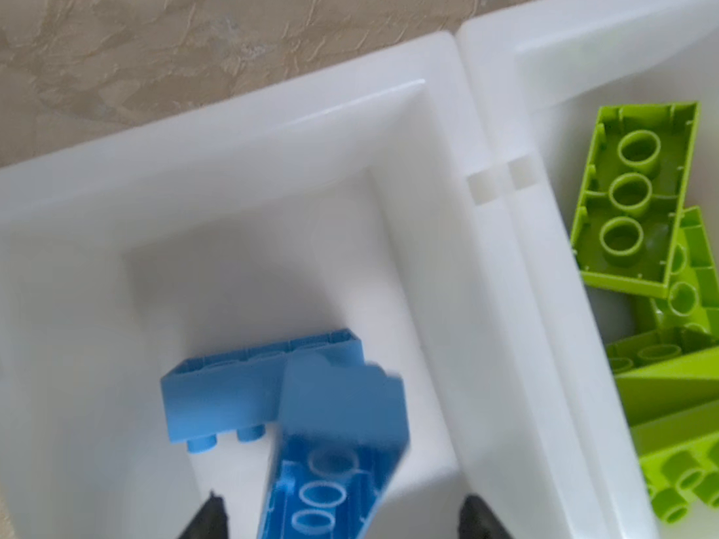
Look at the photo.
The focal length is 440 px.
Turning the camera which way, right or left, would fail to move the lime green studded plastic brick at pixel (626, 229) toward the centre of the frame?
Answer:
left
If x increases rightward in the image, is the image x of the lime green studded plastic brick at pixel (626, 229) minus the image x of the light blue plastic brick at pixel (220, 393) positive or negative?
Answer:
positive
